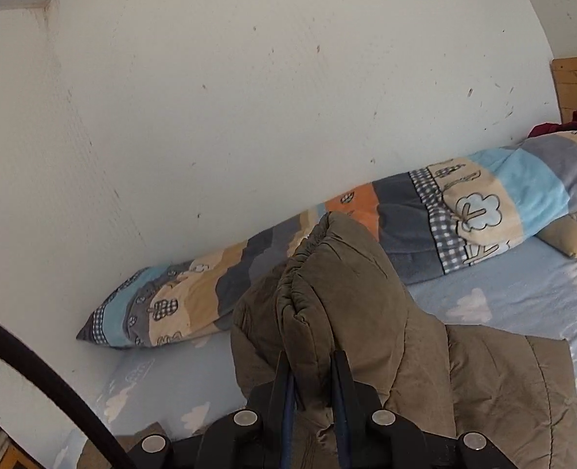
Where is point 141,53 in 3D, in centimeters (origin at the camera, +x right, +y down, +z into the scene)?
(-62.6, -79.7, 99.2)

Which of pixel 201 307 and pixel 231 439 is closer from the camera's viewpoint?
pixel 231 439

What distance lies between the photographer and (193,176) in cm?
118.6

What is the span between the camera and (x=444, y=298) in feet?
1.762

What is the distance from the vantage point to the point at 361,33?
0.841 metres

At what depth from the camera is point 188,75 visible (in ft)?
3.329

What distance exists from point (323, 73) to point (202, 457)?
1.082 meters

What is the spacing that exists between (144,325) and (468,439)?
96.1 centimetres

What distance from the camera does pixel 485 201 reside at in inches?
20.37

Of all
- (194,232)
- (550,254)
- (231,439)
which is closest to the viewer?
(231,439)

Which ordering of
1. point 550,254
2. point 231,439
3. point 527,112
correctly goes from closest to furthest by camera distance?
1. point 231,439
2. point 550,254
3. point 527,112

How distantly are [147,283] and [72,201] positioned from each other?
55.0cm

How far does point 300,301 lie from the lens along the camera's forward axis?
113 millimetres

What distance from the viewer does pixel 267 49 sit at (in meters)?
0.929

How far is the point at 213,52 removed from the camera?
96.2 cm

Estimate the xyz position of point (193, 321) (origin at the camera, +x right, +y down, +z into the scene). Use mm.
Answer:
(-282, 247, 819)

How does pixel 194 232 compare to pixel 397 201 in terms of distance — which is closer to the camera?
pixel 397 201

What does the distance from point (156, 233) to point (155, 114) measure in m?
0.560

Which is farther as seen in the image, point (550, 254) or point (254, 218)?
point (254, 218)

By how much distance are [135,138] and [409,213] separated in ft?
3.781

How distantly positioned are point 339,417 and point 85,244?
134.2 cm

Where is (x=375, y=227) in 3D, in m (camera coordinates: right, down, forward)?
(0.195, -0.018, 0.658)

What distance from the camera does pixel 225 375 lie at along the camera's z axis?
2.059ft
